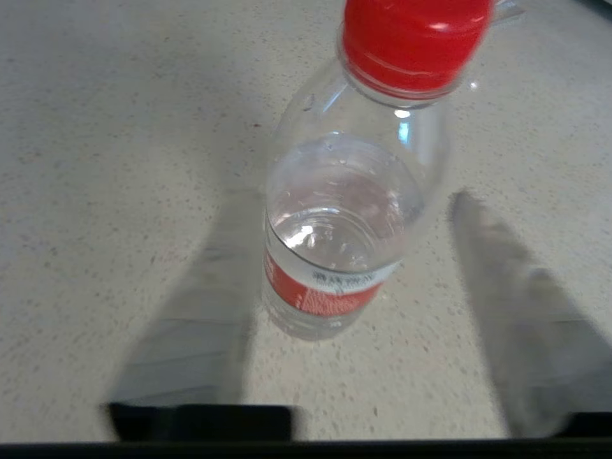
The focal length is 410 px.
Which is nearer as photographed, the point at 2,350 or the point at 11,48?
the point at 2,350

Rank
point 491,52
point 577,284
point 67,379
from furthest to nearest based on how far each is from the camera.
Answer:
1. point 491,52
2. point 577,284
3. point 67,379

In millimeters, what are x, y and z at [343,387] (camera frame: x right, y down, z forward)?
(22, 88, 227)

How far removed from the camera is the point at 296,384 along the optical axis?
222mm

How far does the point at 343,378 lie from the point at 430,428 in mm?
56

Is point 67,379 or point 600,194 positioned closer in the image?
point 67,379

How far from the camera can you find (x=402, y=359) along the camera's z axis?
242mm

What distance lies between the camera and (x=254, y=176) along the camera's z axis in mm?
282

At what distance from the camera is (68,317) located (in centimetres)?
22.0

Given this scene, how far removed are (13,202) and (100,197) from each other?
0.047m

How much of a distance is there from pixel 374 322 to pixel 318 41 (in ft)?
0.821

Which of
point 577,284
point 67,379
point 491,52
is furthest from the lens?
point 491,52

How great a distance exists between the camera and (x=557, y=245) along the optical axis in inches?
11.84

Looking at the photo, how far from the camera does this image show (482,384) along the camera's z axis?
0.243 m

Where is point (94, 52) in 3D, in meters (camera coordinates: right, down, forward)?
(-0.158, -0.132, 0.311)

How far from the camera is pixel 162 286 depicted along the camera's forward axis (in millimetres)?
236

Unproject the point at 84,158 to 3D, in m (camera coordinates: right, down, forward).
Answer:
(-0.142, -0.046, 0.268)

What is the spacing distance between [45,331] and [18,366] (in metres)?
0.019

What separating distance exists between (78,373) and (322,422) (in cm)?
12.6

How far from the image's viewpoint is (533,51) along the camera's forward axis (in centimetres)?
40.8

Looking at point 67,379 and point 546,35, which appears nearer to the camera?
point 67,379

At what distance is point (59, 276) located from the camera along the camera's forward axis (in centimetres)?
23.0

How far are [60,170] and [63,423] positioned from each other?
0.149 m
